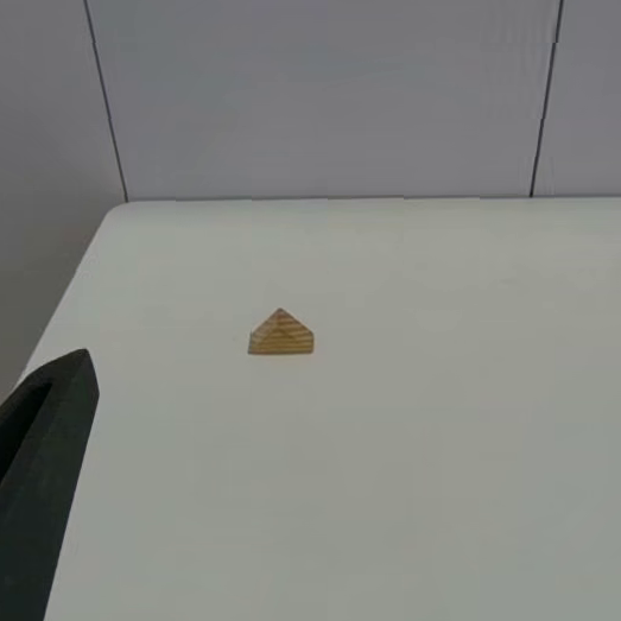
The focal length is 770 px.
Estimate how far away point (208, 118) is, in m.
0.699
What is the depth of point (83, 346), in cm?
57.3
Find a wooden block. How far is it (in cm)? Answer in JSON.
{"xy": [283, 338], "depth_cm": 57.1}
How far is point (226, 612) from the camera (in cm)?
40.0
